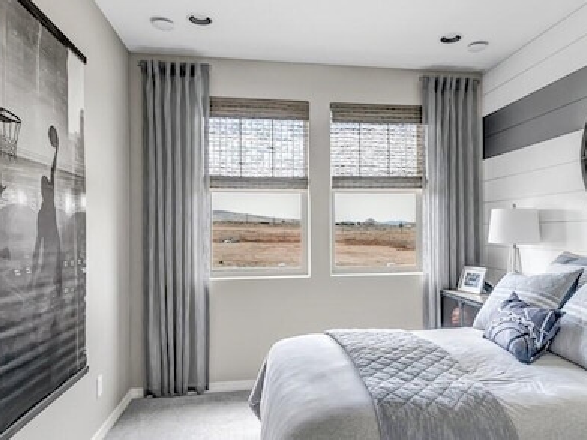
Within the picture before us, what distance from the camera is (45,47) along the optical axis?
218cm

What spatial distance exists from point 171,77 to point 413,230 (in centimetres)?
241

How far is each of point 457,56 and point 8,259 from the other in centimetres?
335

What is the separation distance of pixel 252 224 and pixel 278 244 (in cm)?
28

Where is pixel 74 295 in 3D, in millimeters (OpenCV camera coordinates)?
(-1140, 398, 2458)

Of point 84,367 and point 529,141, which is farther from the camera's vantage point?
point 529,141

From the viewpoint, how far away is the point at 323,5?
287 cm

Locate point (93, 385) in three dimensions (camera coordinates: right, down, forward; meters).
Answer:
(-1.19, 1.00, 2.80)

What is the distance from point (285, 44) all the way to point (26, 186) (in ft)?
7.20

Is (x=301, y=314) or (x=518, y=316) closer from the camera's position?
(x=518, y=316)

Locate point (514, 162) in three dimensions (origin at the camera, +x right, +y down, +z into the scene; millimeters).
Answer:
(1745, -448, 3451)

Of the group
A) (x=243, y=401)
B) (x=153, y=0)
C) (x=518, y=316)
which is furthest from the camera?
(x=243, y=401)

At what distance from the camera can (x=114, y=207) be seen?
329 centimetres

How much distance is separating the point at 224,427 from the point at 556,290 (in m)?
2.24

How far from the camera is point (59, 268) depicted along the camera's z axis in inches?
89.4

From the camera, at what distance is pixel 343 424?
4.97 feet

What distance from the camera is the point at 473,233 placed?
3.86 m

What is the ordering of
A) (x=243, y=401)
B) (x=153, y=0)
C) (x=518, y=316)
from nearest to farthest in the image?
(x=518, y=316)
(x=153, y=0)
(x=243, y=401)

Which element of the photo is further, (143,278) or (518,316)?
(143,278)

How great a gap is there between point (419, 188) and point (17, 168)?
3.04 m

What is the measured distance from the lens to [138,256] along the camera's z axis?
12.1 ft

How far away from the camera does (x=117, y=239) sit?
3371 mm

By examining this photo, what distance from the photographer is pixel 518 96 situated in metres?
3.41
